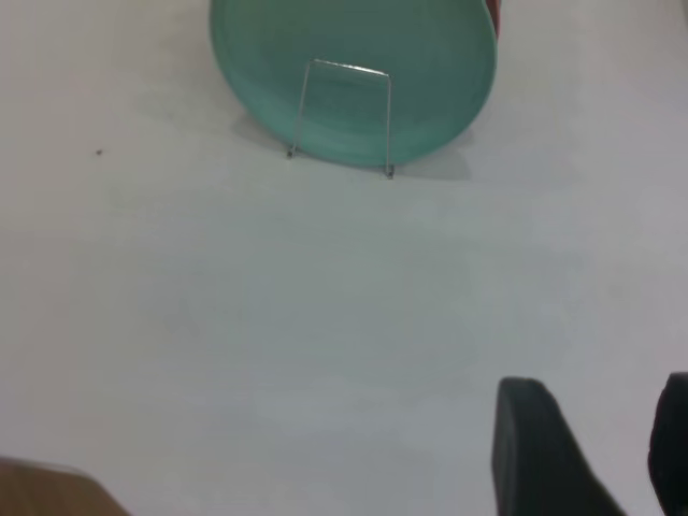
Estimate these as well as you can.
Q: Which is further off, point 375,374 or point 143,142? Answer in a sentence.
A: The more distant is point 143,142.
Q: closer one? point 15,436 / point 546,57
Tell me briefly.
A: Point 15,436.
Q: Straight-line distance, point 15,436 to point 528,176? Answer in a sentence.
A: They're about 42.2 centimeters apart.
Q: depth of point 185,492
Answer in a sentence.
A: I'd say 39.9 centimeters.
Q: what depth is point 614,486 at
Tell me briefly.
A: About 41.6 centimeters.
